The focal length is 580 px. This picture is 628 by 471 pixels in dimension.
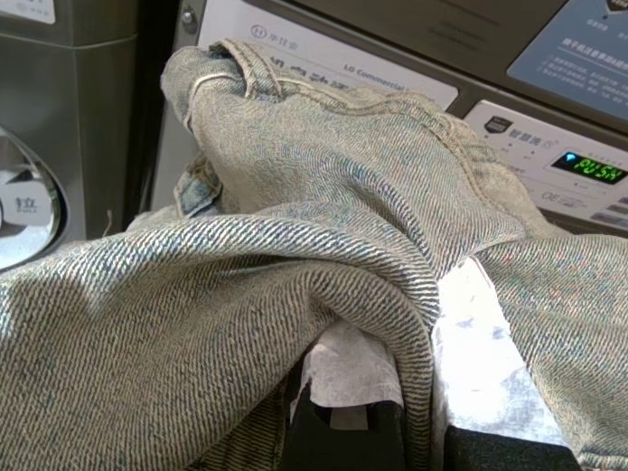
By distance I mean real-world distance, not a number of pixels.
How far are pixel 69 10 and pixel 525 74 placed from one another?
0.342 metres

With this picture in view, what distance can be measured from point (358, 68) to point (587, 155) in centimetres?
21.4

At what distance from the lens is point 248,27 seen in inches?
16.94

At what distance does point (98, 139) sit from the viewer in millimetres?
620

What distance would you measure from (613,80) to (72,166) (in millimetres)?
528

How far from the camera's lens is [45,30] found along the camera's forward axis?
1.573 feet

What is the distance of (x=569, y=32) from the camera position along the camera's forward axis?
38.5 centimetres

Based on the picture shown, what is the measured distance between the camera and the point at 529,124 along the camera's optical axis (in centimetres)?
46.5

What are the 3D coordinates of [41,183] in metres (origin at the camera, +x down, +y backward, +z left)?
(-0.056, -0.678, 0.302)

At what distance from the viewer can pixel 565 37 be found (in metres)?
0.389

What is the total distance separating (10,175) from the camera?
2.189 feet

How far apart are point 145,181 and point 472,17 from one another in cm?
44.7

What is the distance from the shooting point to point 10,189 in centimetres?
68.5

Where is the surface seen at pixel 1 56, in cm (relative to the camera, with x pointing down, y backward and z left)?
(-14.6, -50.6, 25.5)

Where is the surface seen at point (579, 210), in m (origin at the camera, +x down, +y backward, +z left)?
(-0.025, -0.566, -0.262)

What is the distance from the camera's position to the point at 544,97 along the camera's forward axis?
0.440 metres
